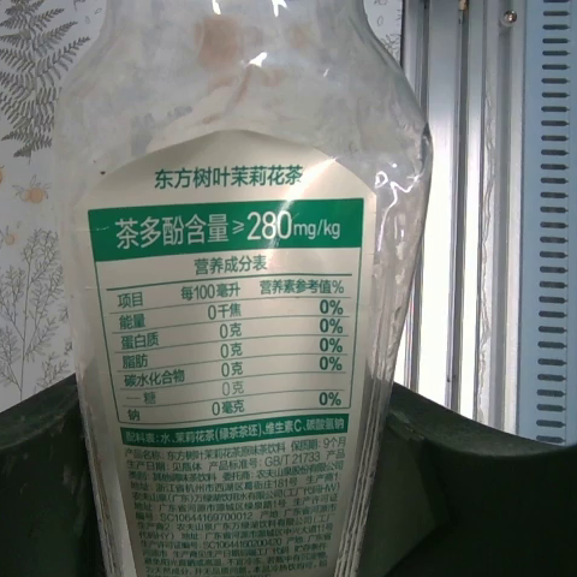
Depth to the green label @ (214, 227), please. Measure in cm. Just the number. 6.8
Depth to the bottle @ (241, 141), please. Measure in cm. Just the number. 6.6
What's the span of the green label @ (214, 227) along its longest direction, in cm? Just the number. 4.0
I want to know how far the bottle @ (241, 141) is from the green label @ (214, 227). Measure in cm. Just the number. 1.3
